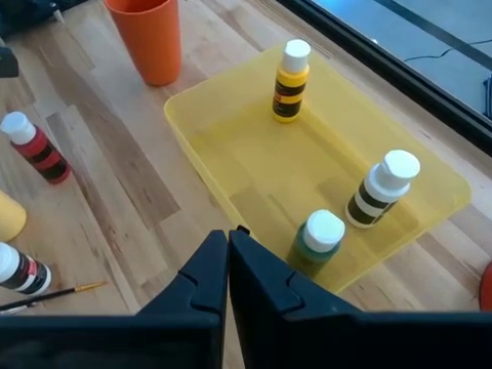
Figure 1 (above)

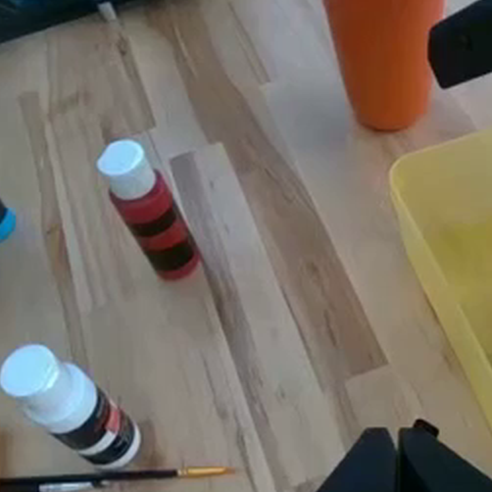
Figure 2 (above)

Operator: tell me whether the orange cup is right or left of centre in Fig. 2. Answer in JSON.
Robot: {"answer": "right"}
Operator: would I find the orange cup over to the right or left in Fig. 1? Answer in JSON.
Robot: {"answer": "left"}
